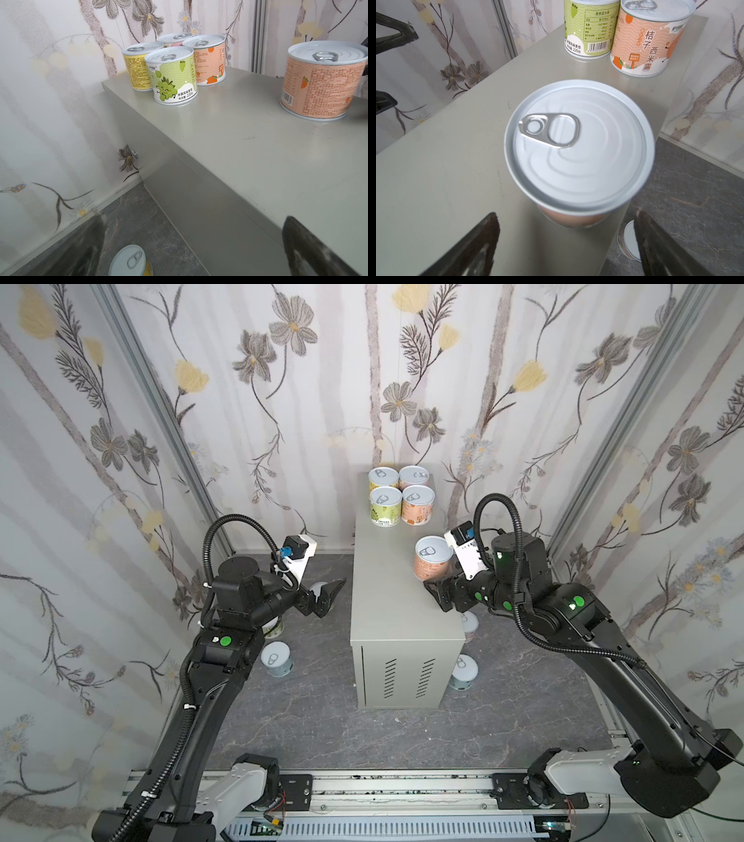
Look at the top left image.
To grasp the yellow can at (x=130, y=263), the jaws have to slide left.
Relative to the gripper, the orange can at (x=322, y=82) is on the right.
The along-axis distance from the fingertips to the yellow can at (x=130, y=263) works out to 15 cm.
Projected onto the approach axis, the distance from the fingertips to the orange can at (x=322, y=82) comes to 12 cm.
